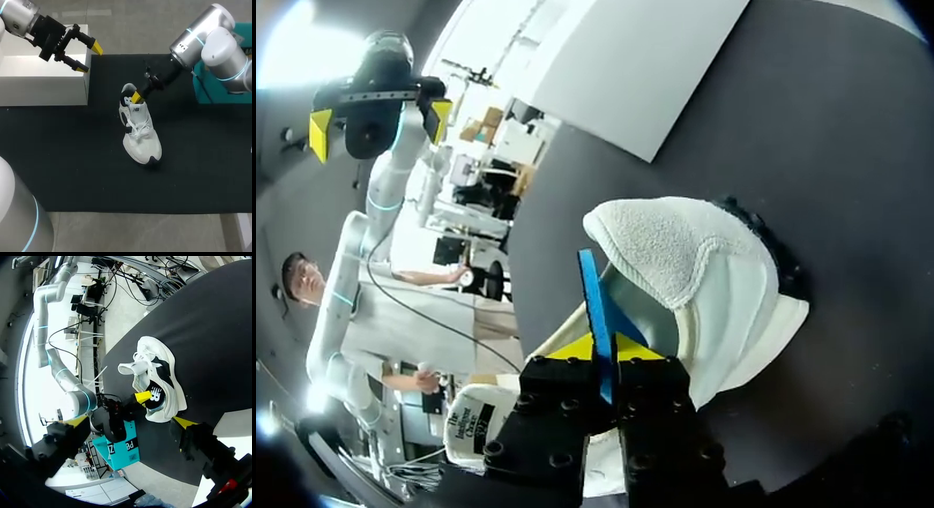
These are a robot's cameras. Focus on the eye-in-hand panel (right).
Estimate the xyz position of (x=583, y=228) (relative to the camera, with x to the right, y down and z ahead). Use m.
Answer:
(-0.016, -0.034, 0.336)

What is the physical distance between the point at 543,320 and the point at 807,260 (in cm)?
36.9

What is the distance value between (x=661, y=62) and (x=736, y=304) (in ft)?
0.73

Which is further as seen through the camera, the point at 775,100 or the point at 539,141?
the point at 539,141

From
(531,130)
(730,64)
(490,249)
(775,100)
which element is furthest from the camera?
(531,130)

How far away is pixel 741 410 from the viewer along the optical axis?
11.9cm

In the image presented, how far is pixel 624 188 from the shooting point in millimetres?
277

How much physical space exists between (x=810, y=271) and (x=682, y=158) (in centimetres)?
15.6

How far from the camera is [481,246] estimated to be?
7.927ft

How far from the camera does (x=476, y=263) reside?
2427 mm

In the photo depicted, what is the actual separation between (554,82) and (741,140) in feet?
0.53

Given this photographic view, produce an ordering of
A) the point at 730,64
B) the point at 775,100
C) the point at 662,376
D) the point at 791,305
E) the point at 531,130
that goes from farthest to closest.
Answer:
the point at 531,130 → the point at 730,64 → the point at 775,100 → the point at 791,305 → the point at 662,376

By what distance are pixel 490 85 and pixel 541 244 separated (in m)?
1.34

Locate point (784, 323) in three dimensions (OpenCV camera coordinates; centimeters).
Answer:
(10.4, 4.0, 10.1)

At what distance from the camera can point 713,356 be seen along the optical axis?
0.294ft

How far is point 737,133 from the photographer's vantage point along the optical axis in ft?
0.54

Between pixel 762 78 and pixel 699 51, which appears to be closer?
pixel 762 78

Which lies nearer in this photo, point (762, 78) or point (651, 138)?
point (762, 78)

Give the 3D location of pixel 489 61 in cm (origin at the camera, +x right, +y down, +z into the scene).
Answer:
(-167.2, -292.8, 263.9)

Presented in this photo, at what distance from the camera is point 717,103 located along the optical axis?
0.18 m

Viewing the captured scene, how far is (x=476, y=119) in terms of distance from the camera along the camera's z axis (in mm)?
3263

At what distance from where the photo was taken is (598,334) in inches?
3.84

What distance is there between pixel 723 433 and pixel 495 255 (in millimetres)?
2541
